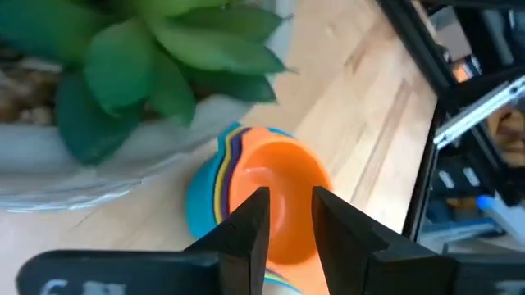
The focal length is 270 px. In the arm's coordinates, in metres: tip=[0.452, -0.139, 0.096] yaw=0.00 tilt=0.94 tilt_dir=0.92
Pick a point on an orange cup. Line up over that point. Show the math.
Orange cup: at (280, 166)
Spot straight below the gripper: (191, 216)
Gap right in the picture ≈ 0.041 m
Gap up in the picture ≈ 0.032 m
Picture right, in the arm's axes = (cos(yaw), sin(yaw)) = (cos(0.00), sin(0.00)) = (1.000, 0.000)
Picture up, in the arm's axes = (-sin(yaw), cos(yaw)) = (0.000, 1.000)
Move = gap right * picture right + gap up * picture up = 0.041 * (1.000, 0.000) + 0.032 * (0.000, 1.000) = (0.041, 0.032) m
Target = tip + move = (0.452, -0.139) + (0.041, 0.032) = (0.493, -0.107) m
Length of the move = sqrt(0.041^2 + 0.032^2) = 0.052 m
Already lined up (within 0.02 m)? 0.052 >= 0.02, so no
